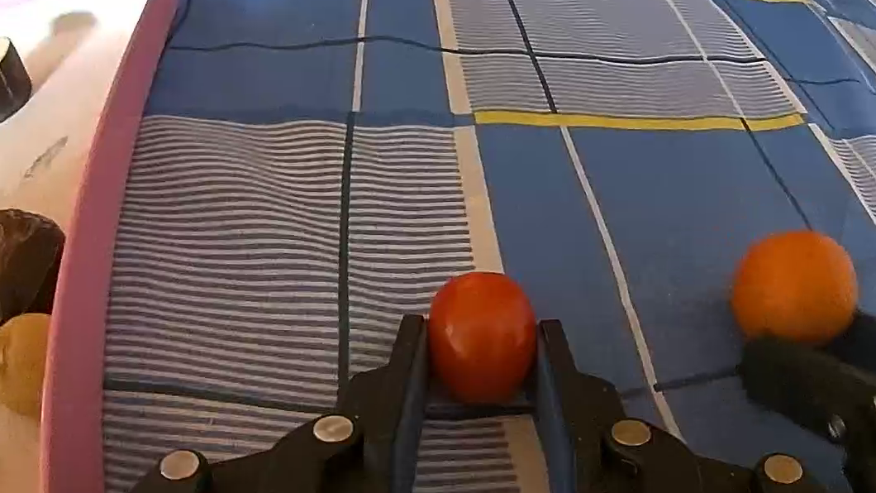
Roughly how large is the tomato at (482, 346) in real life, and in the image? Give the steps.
Actual size ≈ 3.0 cm
Opposite edges: (482, 271), (482, 403)
Size in the image = 403 - 271 = 132 px
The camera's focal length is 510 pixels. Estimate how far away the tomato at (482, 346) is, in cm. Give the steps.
Depth = focal length × actual size / size in the image = 510 × 3.0 / 132 = 11.6 cm
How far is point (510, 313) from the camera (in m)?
0.108
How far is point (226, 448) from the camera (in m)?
0.094
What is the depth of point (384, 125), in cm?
17.5
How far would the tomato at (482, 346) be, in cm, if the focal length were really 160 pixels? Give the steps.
Depth = focal length × actual size / size in the image = 160 × 3.0 / 132 = 3.6 cm
